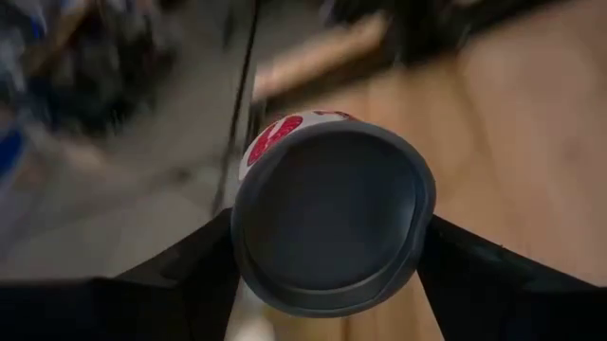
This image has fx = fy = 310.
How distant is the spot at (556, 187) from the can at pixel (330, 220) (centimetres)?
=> 35.6 cm
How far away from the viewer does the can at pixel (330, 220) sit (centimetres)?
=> 9.9 cm
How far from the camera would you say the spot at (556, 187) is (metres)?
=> 0.334 m
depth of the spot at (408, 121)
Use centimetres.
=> 48.5 cm
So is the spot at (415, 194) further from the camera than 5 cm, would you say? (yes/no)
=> yes
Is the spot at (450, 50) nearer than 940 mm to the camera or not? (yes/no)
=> yes
